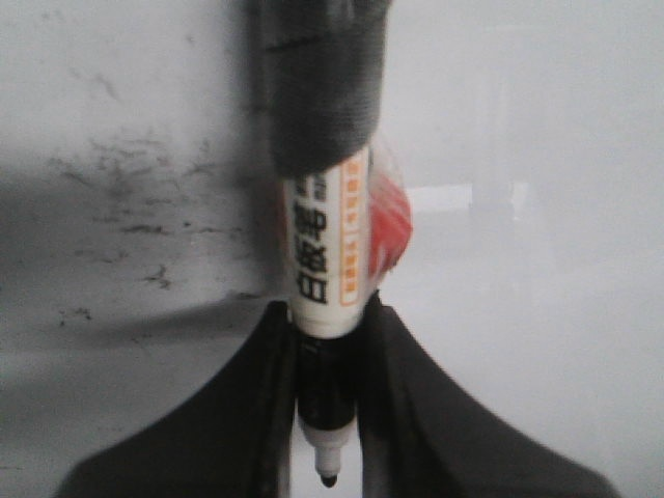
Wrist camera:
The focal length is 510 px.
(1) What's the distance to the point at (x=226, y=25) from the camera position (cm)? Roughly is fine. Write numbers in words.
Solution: Nine centimetres.
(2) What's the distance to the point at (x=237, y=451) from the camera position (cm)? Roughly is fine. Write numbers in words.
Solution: Six centimetres.
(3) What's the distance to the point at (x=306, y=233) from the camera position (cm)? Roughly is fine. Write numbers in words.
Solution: Ten centimetres.
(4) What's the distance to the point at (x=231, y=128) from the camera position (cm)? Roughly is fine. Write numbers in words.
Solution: Eleven centimetres.
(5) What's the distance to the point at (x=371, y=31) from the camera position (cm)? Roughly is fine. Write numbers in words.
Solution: Eight centimetres.
